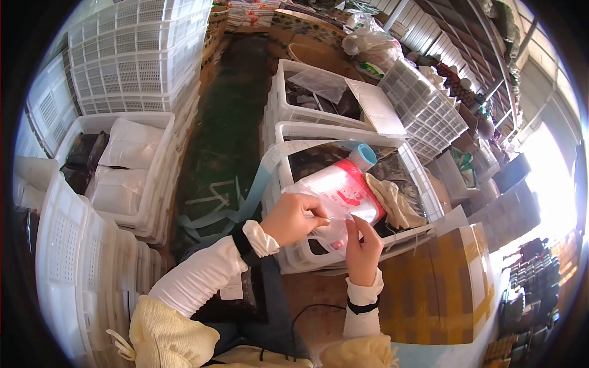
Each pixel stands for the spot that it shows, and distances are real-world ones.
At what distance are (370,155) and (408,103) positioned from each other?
563 millimetres

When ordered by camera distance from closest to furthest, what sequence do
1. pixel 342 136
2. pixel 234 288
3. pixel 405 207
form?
pixel 234 288, pixel 405 207, pixel 342 136

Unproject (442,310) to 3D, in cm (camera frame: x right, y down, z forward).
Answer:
(38.3, 33.3, 32.1)

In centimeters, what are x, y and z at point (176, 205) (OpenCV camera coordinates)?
(-62.4, 9.1, 79.4)

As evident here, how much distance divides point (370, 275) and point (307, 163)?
13.58 inches

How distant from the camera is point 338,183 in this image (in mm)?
457

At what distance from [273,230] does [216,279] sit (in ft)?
0.365

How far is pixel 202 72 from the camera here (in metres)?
0.891

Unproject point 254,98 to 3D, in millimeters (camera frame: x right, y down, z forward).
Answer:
(-401, -767, 1467)

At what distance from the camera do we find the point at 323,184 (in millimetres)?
428

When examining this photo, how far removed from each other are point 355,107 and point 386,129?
0.535ft

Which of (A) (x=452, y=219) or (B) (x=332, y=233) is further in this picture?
(A) (x=452, y=219)

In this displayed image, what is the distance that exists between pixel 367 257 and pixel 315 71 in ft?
2.771

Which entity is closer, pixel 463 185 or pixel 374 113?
pixel 374 113

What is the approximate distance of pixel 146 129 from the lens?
18.28 inches

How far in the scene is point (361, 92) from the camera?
0.731 meters

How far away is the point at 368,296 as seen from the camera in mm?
271

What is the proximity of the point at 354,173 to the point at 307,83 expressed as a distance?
18.52 inches

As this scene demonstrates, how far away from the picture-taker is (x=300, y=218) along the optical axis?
0.890ft

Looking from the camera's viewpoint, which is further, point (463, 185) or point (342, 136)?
point (463, 185)

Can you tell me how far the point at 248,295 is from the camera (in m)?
0.347

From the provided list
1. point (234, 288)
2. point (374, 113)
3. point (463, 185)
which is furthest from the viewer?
point (463, 185)

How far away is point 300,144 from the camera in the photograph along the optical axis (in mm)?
493
